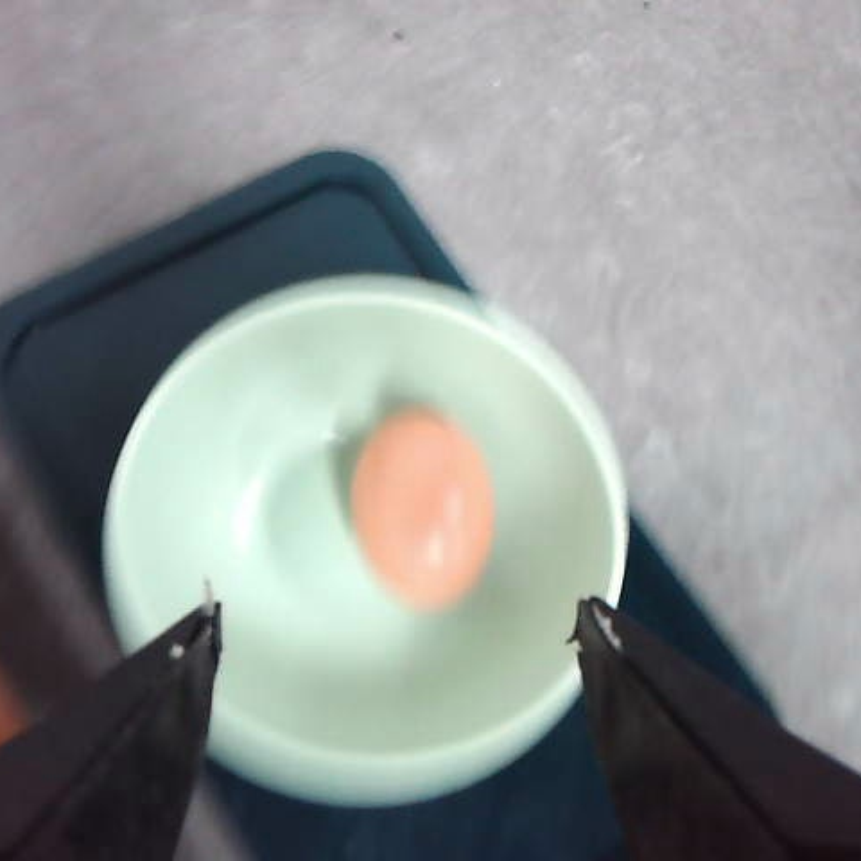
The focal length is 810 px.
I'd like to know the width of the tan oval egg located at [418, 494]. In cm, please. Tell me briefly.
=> I'd say 4.4 cm.
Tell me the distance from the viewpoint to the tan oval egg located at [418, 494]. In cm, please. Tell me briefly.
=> That's 25.5 cm.
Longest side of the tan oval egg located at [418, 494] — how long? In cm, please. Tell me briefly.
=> Around 6.2 cm long.
